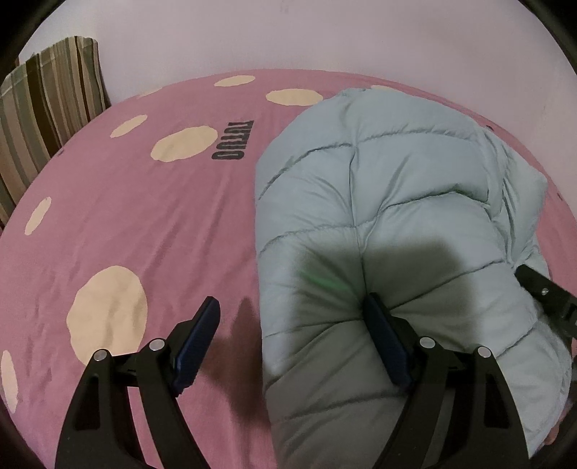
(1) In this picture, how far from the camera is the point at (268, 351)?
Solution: 0.092 m
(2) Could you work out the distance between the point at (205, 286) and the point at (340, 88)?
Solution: 0.470 m
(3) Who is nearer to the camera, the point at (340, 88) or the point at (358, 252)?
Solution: the point at (358, 252)
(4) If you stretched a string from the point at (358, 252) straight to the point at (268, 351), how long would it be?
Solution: 0.063 m
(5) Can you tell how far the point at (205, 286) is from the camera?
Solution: 0.151 m
